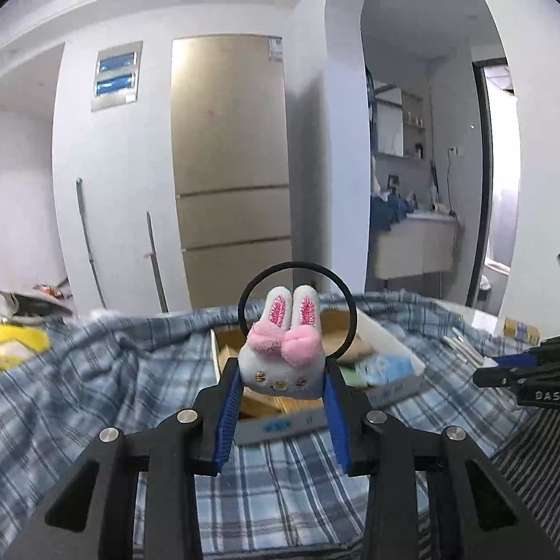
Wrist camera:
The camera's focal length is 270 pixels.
what is distance of the blue plaid cloth at (144, 382) to the camera
about 31.3 cm
What depth would a depth sensor at the camera report for the box at (290, 416)?
about 24.1 cm
What's the grasp width for the small pink-and-white plush toy at (282, 359)?
about 3.1 cm
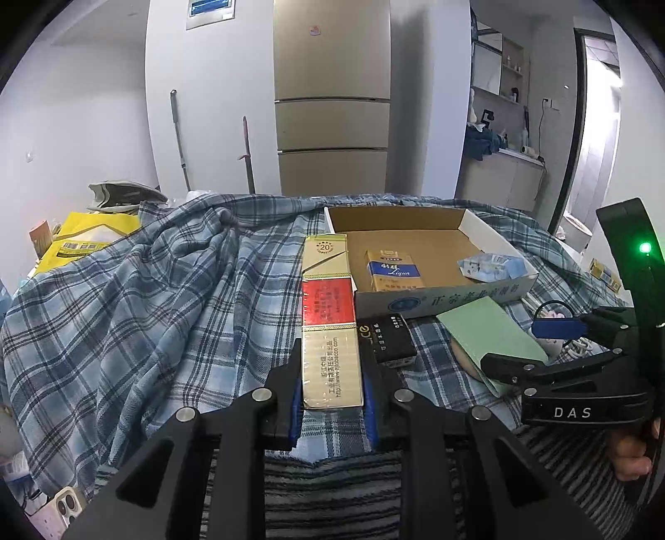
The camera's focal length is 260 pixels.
what is distance of the box at (331, 359) to the camera
about 9.4 cm
What depth would a depth sensor at the camera report for the tall fridge at (347, 139)?
about 105.2 cm
What's the grasp width for the box at (331, 359)?
about 2.2 cm
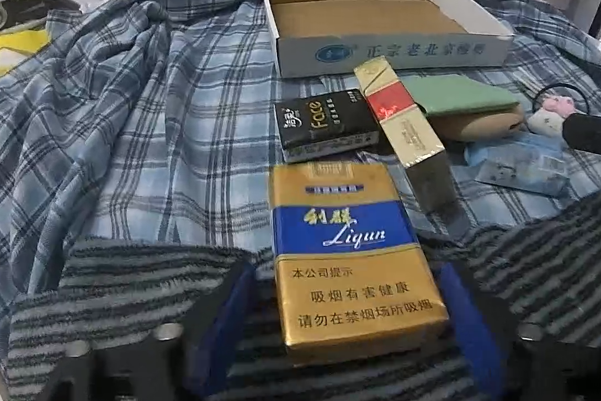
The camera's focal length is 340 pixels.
what is distance of the gold cigarette pack at (357, 291) to the camera
about 9.5 cm
What depth would a depth sensor at the camera report for the plaid cloth at (139, 127)?
about 23.5 cm
What's the grasp width for the cardboard box at (421, 154)?
about 2.3 cm
